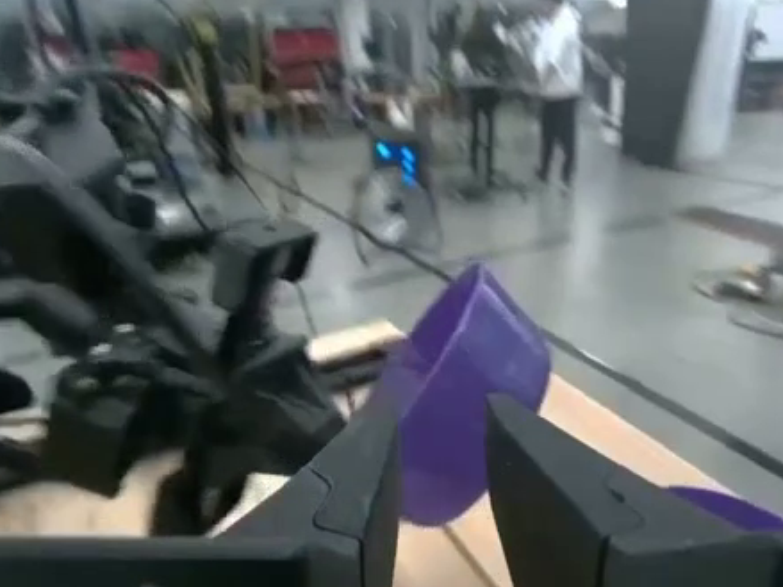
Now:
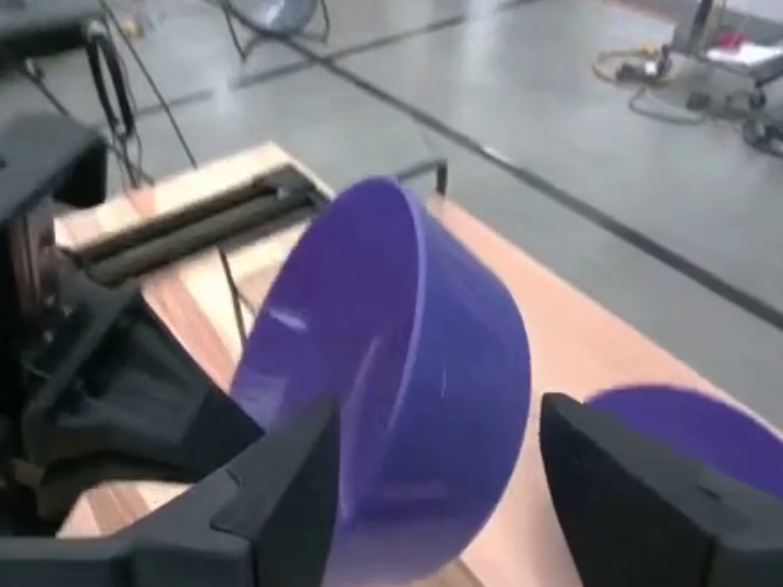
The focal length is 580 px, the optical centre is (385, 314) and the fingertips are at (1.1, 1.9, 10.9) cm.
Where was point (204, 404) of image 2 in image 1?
[329, 420]
